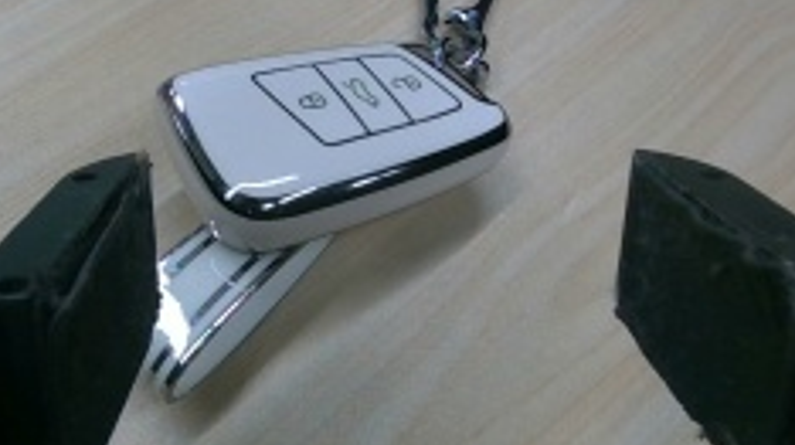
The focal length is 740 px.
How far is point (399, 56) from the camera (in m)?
0.160
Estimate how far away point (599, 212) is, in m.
0.171
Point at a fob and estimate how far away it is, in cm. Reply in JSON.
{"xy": [324, 137], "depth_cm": 13.7}
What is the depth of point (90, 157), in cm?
16.9
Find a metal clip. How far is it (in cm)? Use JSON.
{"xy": [456, 28], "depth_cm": 19.2}
